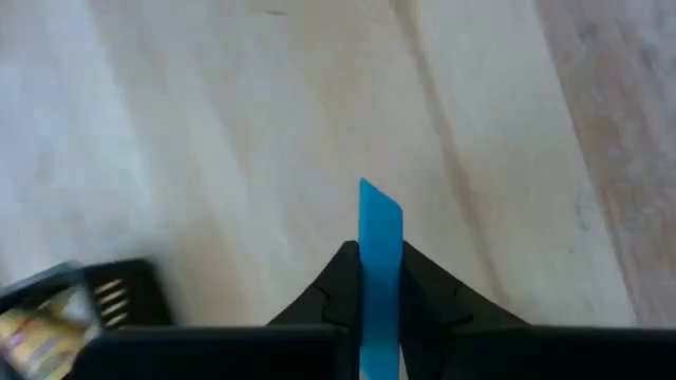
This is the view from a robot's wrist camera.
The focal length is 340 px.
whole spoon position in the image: can't see any whole spoon
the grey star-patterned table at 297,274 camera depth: not in frame
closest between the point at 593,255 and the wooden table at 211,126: the point at 593,255
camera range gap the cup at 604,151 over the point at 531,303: not found
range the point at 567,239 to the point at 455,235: 4 centimetres
